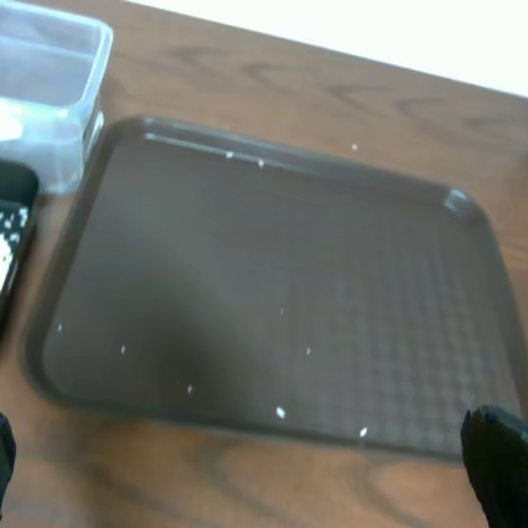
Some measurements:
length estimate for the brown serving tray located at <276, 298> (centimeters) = 42
